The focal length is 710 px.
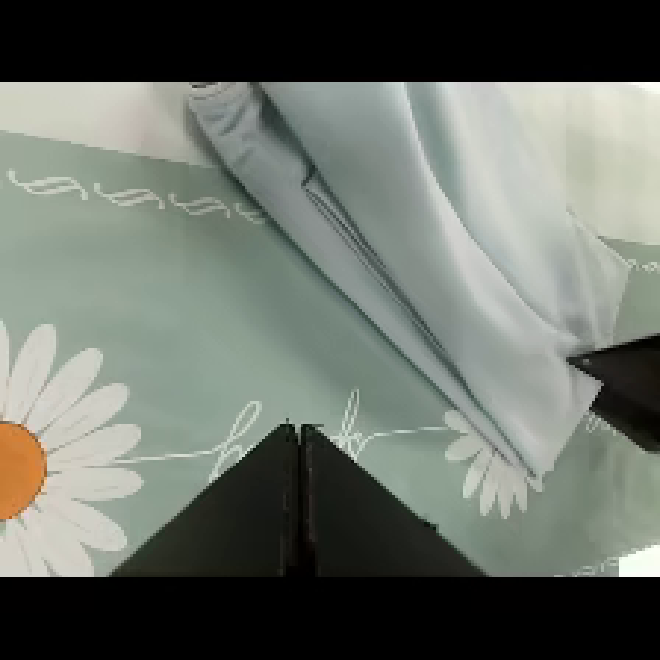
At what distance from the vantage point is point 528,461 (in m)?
0.479

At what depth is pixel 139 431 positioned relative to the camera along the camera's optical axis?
311mm

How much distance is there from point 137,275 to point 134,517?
106 millimetres

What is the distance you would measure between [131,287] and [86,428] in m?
0.064

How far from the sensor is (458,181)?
17.70 inches

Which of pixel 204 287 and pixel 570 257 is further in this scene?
pixel 570 257

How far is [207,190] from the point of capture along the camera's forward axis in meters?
0.338

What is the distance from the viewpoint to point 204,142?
0.338 metres

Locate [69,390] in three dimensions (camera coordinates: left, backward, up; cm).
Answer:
(9.9, -29.3, -2.0)

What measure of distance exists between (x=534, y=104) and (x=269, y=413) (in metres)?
0.311

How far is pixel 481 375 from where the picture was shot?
17.81 inches

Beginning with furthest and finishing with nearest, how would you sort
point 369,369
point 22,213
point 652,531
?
point 652,531 → point 369,369 → point 22,213

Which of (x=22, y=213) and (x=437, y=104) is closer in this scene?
(x=22, y=213)

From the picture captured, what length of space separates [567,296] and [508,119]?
0.440 feet

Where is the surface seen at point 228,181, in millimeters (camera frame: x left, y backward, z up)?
(39, -345, 78)

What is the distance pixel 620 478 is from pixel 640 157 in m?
0.265

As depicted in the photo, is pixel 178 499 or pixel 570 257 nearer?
pixel 178 499

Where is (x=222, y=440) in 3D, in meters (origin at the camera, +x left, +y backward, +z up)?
(0.040, -0.336, -0.047)

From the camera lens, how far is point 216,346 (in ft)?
1.104

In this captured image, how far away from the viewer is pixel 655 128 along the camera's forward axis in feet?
1.993

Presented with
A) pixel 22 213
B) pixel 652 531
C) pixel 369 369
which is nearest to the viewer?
pixel 22 213

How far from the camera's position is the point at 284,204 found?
0.365 m

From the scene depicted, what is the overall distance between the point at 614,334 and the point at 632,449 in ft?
0.306
